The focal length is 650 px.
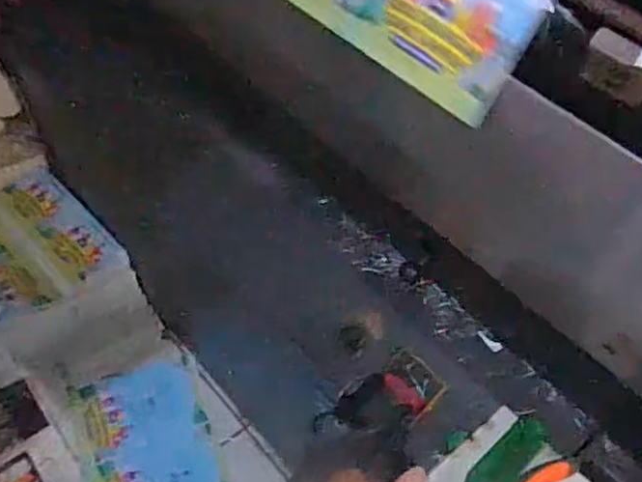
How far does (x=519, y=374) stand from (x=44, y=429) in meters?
0.882

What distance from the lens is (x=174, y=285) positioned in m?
1.264

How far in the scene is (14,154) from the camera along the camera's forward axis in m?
1.319

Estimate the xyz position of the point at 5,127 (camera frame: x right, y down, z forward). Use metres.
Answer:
(-0.567, -0.200, 1.295)

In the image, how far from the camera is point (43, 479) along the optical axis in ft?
3.638

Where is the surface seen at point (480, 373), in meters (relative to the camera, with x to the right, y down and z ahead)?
(0.165, 0.137, 0.638)

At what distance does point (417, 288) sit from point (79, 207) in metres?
0.845

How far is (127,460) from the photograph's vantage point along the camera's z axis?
3.721 ft

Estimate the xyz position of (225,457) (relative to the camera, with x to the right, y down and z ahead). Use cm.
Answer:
(-15.9, 37.8, 112.0)

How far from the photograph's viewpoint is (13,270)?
1.220 meters

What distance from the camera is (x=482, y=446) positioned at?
1.397 ft

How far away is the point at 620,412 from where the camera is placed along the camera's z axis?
0.564m

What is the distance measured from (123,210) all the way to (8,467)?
48.4 centimetres

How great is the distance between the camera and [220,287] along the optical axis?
1.245 metres

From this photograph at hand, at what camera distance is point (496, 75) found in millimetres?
491
